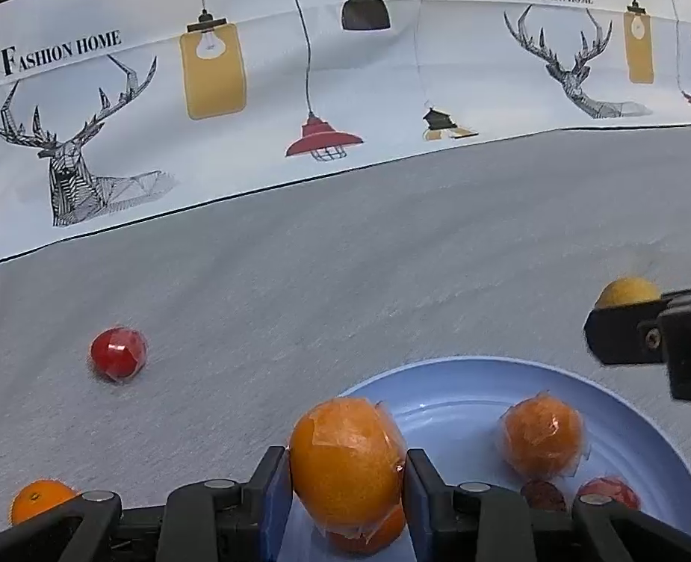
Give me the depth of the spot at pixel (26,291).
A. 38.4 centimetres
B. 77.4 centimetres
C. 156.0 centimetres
A. 38.4 centimetres

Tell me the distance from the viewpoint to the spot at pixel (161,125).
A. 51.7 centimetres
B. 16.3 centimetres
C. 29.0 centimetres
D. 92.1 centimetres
A. 51.7 centimetres

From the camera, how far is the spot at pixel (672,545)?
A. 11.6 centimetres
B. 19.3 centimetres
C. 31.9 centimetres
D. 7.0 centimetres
D. 7.0 centimetres

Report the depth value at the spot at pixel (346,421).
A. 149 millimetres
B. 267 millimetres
A. 149 millimetres

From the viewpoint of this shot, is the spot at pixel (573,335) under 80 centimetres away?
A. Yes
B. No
A. Yes

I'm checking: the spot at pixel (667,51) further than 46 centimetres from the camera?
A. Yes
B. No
A. Yes

